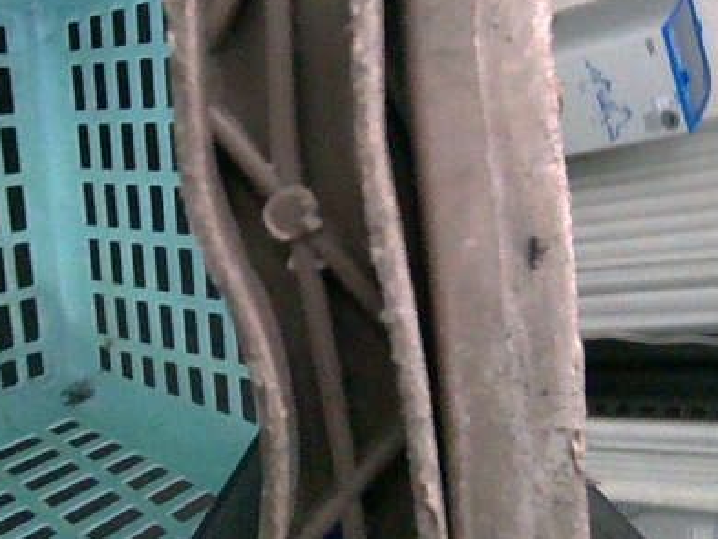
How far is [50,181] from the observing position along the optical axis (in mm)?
167

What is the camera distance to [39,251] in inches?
6.61

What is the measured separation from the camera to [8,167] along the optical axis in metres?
0.16

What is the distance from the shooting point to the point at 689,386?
2.417ft

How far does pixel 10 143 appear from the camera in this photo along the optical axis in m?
0.16

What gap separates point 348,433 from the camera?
0.191 ft

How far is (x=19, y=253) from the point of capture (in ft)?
0.54
